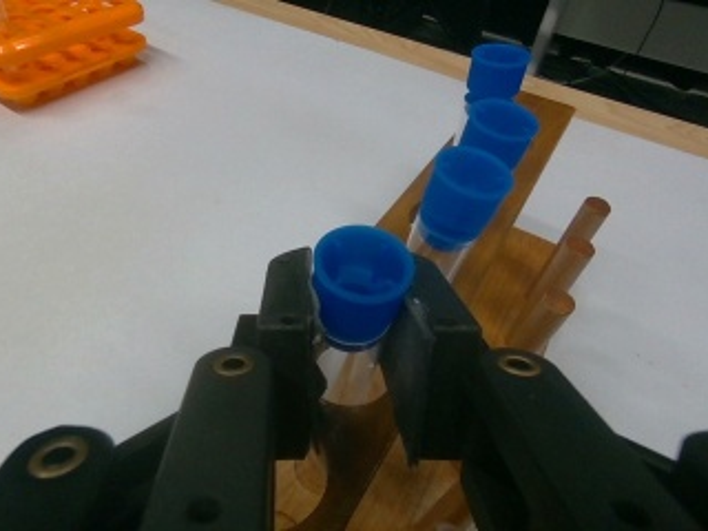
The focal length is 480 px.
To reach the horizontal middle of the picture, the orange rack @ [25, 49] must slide right.
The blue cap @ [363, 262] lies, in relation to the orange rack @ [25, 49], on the right side of it in the image.
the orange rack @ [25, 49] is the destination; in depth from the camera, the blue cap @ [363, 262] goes farther
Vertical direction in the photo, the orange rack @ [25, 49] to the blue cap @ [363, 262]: down.
